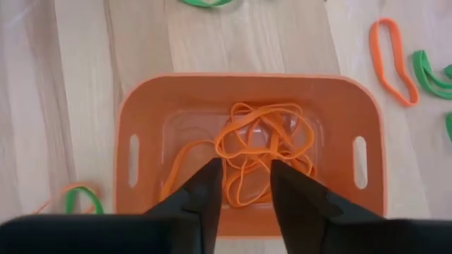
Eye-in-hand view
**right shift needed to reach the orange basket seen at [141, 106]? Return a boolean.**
false

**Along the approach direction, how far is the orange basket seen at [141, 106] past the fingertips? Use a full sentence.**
The remaining forward travel before the fingers are even with the orange basket seen at [141, 106] is 4.4 centimeters.

